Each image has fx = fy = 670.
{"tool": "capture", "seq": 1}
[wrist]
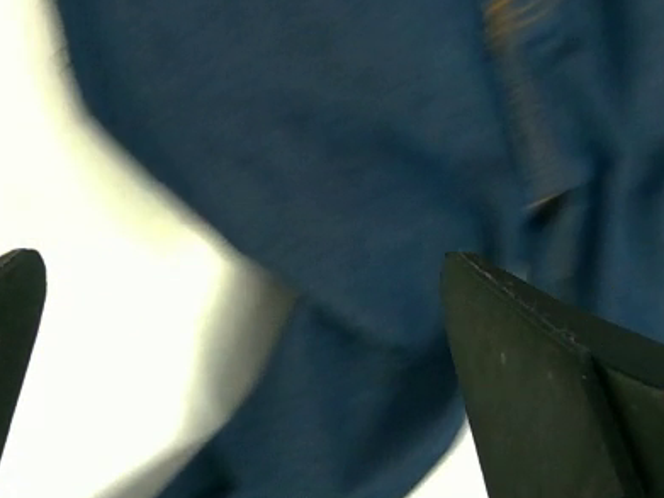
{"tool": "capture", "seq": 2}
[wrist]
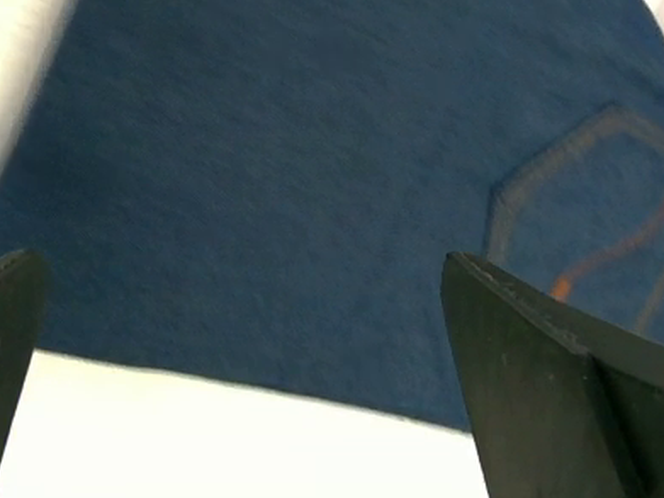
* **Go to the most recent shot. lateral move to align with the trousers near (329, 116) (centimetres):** right by 3.2
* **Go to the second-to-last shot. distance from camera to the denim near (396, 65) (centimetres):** 30.3
